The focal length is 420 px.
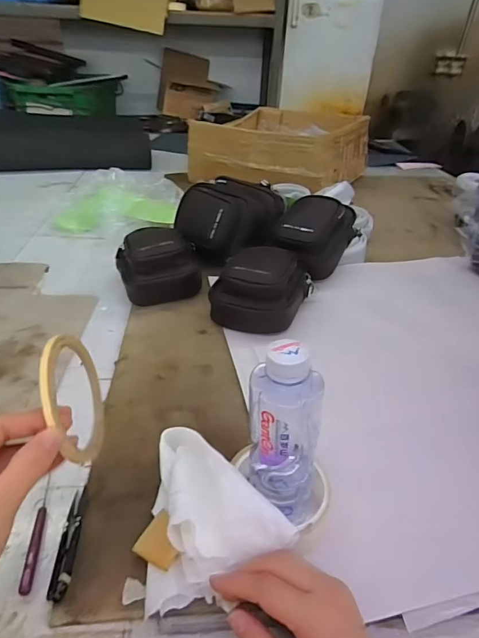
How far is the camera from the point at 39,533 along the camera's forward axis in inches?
14.53

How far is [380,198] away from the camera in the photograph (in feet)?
3.746

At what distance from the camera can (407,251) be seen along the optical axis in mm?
873

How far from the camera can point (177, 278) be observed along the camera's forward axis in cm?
67.7

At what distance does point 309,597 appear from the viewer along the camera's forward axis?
28.4 centimetres

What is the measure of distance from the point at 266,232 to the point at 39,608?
2.066 ft

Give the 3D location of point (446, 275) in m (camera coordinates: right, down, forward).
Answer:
(0.347, -0.072, 0.701)

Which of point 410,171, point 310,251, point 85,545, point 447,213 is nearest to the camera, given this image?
point 85,545

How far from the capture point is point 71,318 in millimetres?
648

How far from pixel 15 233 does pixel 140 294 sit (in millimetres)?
398

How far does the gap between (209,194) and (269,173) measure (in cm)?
37.6

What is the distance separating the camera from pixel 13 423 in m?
0.280

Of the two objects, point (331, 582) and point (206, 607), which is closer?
point (331, 582)

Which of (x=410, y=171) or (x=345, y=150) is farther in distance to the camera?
(x=410, y=171)

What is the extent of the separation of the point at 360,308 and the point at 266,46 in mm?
1853

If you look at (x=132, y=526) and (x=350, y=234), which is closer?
(x=132, y=526)

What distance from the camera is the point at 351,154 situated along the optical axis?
1.128 m

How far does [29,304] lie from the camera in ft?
2.201

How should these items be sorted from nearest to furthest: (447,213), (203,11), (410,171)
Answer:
(447,213), (410,171), (203,11)

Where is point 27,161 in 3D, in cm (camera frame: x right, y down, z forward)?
(-60.4, -44.9, 118.4)

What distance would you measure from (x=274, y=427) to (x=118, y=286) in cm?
49.8

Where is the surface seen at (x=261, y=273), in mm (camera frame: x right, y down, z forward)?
(31, -64, 589)

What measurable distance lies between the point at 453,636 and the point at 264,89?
238.5 centimetres
